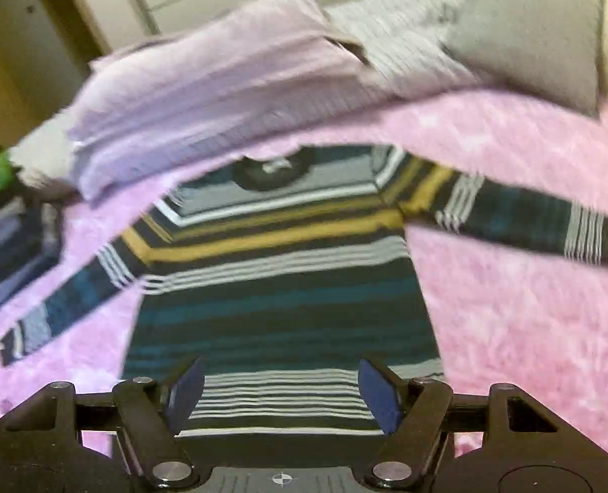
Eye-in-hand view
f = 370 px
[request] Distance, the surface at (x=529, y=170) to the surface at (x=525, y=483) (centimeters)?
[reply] 70.3 cm.
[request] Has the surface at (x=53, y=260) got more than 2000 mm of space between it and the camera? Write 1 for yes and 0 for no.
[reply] 0
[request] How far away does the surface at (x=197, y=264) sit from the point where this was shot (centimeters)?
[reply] 62.2 cm.
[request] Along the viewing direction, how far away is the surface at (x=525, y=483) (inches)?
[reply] 1.8 in.
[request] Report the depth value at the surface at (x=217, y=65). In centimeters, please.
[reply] 72.4 cm.
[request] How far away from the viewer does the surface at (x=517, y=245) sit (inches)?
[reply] 19.6 in.
